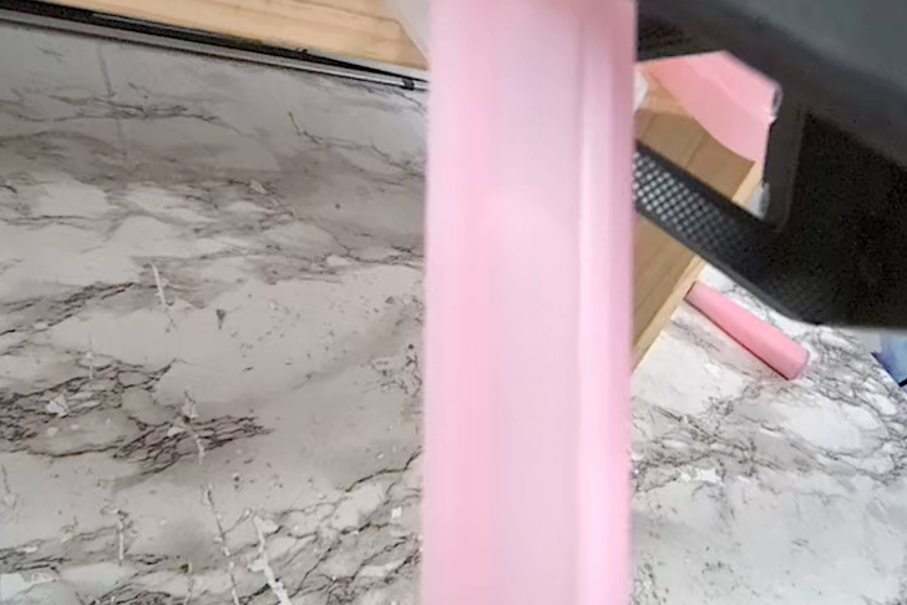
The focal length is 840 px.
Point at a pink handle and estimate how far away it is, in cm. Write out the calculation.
Pixel: (531, 117)
Edges: (427, 213), (630, 215)
Apparent size = √((630 − 427)² + (215 − 213)²) = 203 px
True size ≈ 1.9 cm
Depth = focal length × true size / apparent size = 840 × 1.9 / 203 = 7.9 cm
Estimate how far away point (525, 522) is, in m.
0.07
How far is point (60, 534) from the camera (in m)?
0.33
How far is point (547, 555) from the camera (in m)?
0.07
